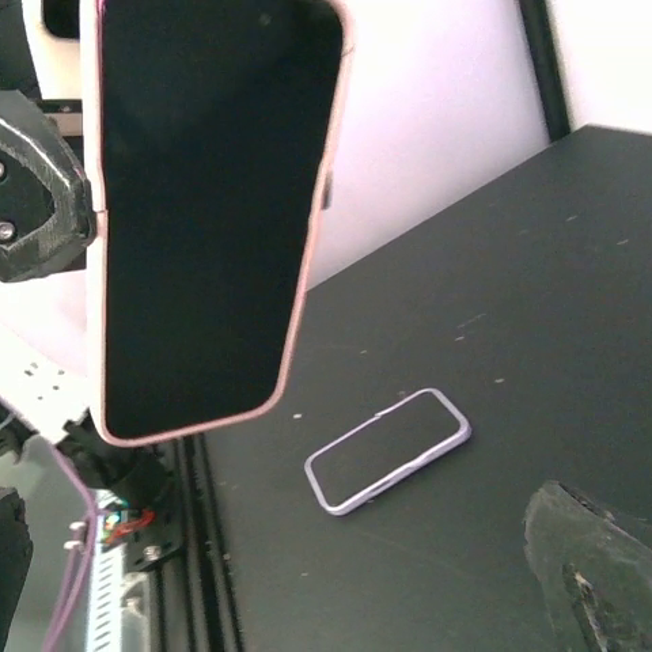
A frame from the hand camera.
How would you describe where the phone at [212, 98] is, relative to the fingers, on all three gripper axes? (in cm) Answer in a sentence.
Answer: The gripper-frame move from the fingertips to the phone at [212, 98] is 1.8 centimetres left, 6.5 centimetres up and 8.1 centimetres forward.
